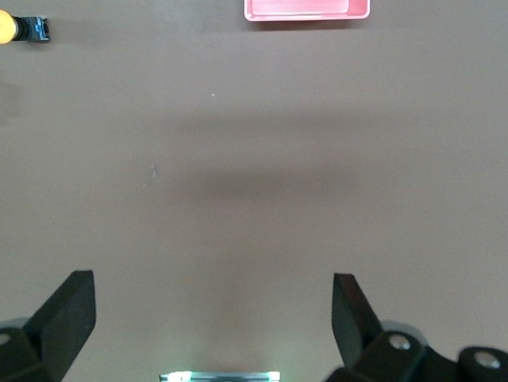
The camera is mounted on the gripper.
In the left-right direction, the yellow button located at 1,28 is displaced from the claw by 0.268 metres to the left.
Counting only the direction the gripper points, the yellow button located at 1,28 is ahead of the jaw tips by 0.324 metres.
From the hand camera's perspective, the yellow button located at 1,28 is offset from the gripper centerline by 0.148 metres up.
